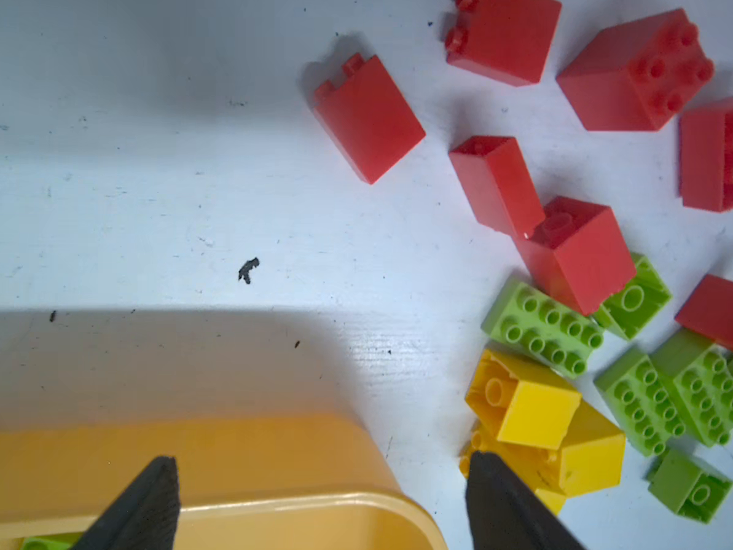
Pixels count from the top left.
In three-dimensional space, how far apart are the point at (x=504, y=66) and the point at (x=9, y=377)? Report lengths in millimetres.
249 mm
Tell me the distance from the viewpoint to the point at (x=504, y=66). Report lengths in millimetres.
178 mm
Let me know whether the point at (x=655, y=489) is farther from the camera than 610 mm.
no
